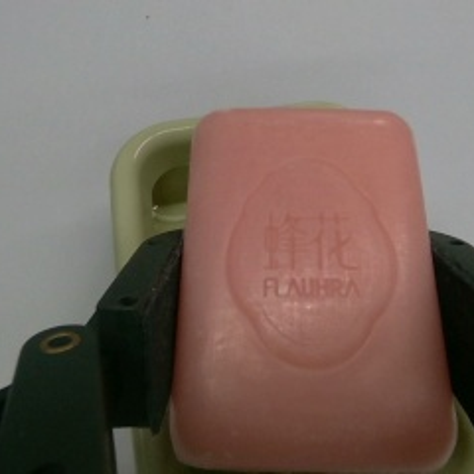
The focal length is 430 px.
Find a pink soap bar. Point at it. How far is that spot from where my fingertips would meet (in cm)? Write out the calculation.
Where the fingertips would meet: at (291, 265), depth ≈ 11.4 cm
Pink soap bar: at (311, 380), depth ≈ 7.3 cm
Forward = object depth − fingertip depth = 7.3 − 11.4 = -4.1 cm
Right of the fingertips ≈ 0.0 cm
Down from the fingertips ≈ 1.7 cm
Total distance = √(forward² + right² + down²) = √((-4.1)² + 0.0² + 1.7²) = 4.4 cm
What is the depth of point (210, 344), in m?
0.075
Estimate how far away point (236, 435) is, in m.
0.071
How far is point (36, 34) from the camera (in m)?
0.189
